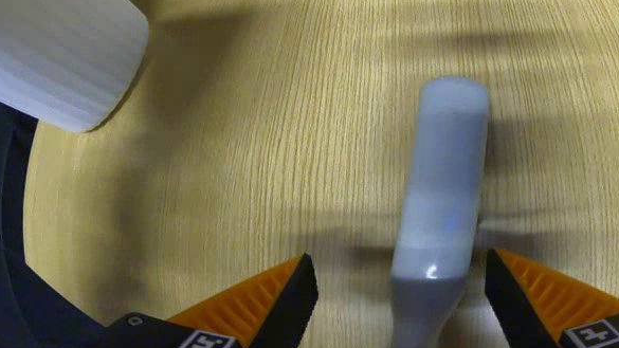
Q1. At what distance from the camera does the point at (x=456, y=30) appear? A rough figure will do. Don't use digits.
A1. Eighteen centimetres.

Q2. At what distance from the camera does the point at (x=314, y=160) appear? A rough figure will do. Don't use digits.
A2. Twenty centimetres.

Q3. At what distance from the camera does the point at (x=127, y=43) appear? A rough figure will do. Don't use digits.
A3. Twenty-six centimetres.

Q4. At what distance from the camera does the point at (x=202, y=256) appear? A rough figure will do. Don't use digits.
A4. Twenty-two centimetres.

Q5. At what distance from the camera does the point at (x=344, y=330) appear? A rough figure will do. Don't use digits.
A5. Seventeen centimetres.

Q6. At what distance from the camera does the point at (x=618, y=32) appear? A rough figure will do. Don't use digits.
A6. Thirteen centimetres.

Q7. Roughly how far is the point at (x=344, y=330) from the point at (x=618, y=32) in the actual scene? A rough figure will do. Don't use digits.
A7. Twenty-seven centimetres.

Q8. Checking: how far is the point at (x=351, y=204) from my camera right now? A rough figure will do. Don't use digits.
A8. Eighteen centimetres.

